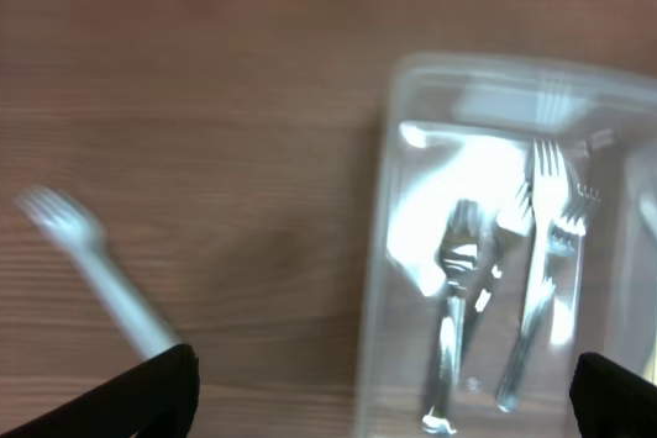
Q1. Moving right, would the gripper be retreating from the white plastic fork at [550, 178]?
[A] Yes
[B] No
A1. [B]

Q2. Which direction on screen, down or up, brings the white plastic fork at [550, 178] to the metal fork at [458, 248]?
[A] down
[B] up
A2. [A]

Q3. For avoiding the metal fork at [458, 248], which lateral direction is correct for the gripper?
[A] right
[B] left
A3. [B]

